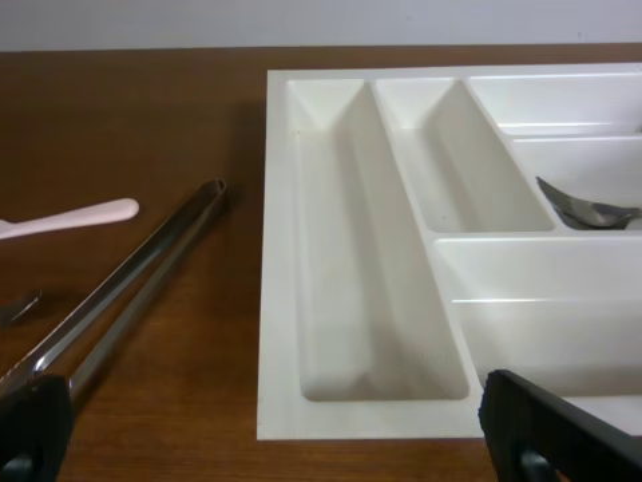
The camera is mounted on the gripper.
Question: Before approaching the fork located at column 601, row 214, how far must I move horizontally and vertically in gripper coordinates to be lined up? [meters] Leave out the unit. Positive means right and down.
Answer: [+0.242, +0.052]

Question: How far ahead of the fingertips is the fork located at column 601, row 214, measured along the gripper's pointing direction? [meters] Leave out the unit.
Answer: 0.230

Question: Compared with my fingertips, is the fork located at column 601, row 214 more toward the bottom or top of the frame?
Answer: top

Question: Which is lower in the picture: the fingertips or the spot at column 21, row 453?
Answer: the spot at column 21, row 453

